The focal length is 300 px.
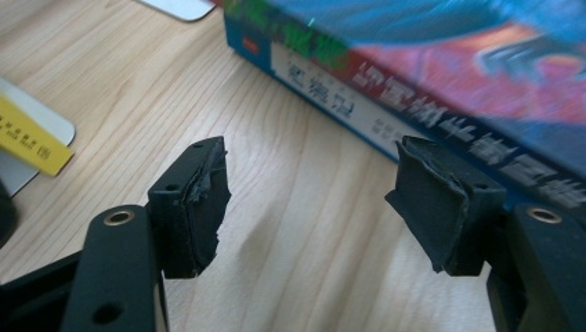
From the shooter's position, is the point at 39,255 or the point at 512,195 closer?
the point at 512,195

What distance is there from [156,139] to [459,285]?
5.51 inches

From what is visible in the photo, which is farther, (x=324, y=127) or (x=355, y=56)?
(x=324, y=127)

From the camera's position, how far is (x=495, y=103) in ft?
0.269

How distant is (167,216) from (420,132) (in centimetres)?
7.2

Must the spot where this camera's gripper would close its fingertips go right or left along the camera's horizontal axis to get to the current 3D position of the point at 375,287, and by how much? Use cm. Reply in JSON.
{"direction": "right", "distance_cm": 1.9}

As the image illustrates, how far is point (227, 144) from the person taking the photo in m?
0.138

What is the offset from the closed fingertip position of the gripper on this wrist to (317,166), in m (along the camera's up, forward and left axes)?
(0.006, 0.017, 0.000)

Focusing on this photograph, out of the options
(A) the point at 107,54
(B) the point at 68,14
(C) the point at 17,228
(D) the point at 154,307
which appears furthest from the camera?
(B) the point at 68,14

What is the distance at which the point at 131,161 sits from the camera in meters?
0.137

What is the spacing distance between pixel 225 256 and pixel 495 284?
86mm

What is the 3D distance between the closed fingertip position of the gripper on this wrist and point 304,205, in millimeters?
15

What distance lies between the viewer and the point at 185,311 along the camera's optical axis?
10.6cm

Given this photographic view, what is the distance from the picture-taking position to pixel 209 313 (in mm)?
105

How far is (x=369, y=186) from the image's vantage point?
124mm

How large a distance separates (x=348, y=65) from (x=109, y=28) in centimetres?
16.4

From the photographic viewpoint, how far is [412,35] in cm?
9.6

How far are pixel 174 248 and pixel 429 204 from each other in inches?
2.66

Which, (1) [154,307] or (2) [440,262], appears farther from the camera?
(2) [440,262]

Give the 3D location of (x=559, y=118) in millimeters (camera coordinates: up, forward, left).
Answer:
(13, 79, -71)

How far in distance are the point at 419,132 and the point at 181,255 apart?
74mm

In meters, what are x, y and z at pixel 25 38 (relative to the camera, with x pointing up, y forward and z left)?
(0.078, 0.183, 0.164)

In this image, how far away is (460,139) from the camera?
3.22 inches

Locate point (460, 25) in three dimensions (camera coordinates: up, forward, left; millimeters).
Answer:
(45, 96, -55)

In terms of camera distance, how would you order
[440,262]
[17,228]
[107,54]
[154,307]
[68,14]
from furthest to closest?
[68,14] > [107,54] > [17,228] > [440,262] > [154,307]

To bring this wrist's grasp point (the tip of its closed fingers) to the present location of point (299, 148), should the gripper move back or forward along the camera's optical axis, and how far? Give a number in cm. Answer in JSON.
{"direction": "forward", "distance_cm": 2.2}

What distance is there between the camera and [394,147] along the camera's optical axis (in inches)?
4.73
